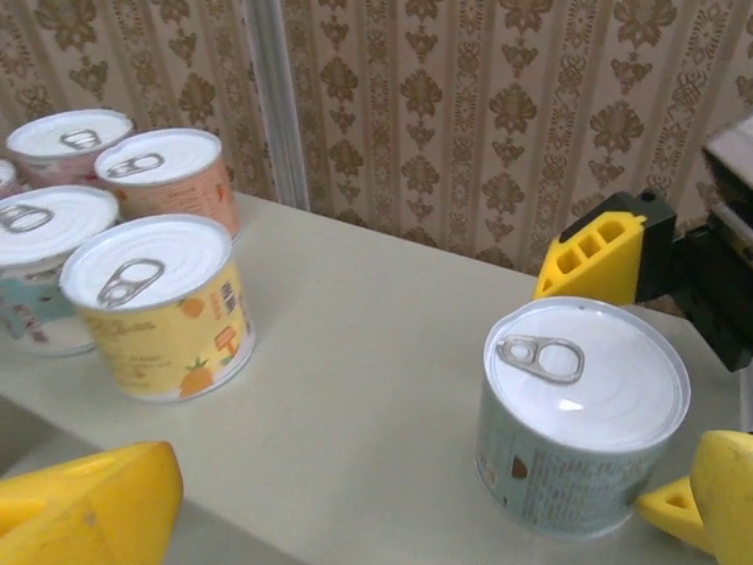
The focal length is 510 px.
Scanning the image from right to left, is the teal can at (586, 398) passed before the pink can at (57, 148)?
A: yes
B: no
=> A
If the teal can at (586, 398) slid steadily rightward across the picture while the pink can at (57, 148) stayed put, would their side-to-side gap shrink at first?
A: no
B: yes
=> A
